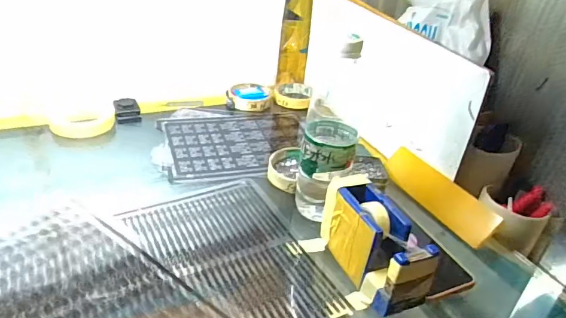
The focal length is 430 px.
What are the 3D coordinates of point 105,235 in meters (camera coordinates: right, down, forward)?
(-0.199, 0.086, 0.488)

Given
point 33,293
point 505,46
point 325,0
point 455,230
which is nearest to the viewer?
point 33,293

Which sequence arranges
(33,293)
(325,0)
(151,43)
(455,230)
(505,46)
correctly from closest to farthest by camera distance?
(33,293), (455,230), (505,46), (325,0), (151,43)

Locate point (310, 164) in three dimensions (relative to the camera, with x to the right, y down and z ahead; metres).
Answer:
(0.033, 0.006, 0.510)

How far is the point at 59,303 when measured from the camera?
40.1 centimetres

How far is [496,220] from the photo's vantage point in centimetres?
52.9

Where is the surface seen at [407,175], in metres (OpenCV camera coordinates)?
(0.186, 0.024, 0.646)

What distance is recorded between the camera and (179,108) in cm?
78.8

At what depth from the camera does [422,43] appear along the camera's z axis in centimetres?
60.8

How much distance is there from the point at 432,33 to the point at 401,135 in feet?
0.555

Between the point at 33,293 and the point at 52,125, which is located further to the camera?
the point at 52,125

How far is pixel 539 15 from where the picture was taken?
59.7 cm

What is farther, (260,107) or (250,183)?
(260,107)

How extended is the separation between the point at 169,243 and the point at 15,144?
1.341ft

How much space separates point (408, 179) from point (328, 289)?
26.1 cm

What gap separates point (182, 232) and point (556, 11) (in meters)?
0.557

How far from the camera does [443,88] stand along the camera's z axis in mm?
591

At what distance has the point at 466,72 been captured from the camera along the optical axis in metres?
0.539

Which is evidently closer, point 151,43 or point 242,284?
point 242,284

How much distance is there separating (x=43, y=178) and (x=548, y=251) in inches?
30.90

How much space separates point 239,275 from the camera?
0.456 m

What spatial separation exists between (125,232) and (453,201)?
1.361 feet

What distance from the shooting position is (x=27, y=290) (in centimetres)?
41.2
